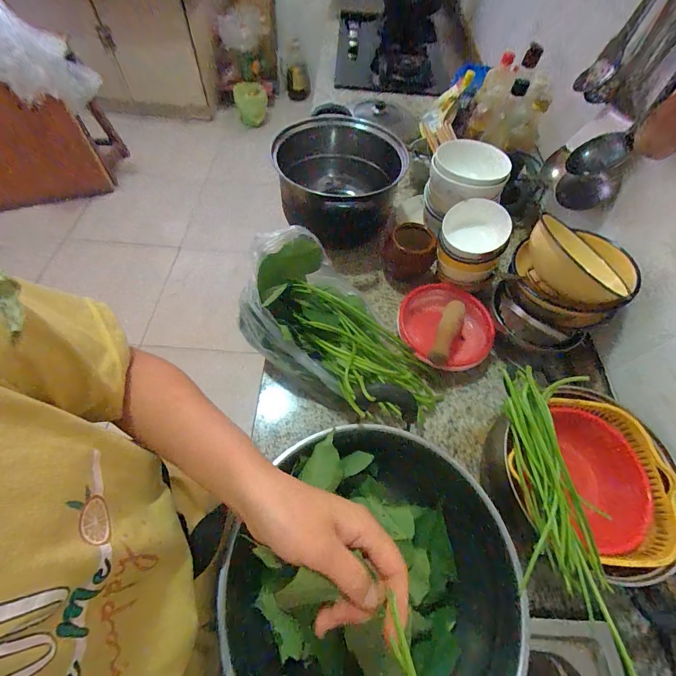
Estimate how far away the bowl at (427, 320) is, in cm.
64.7
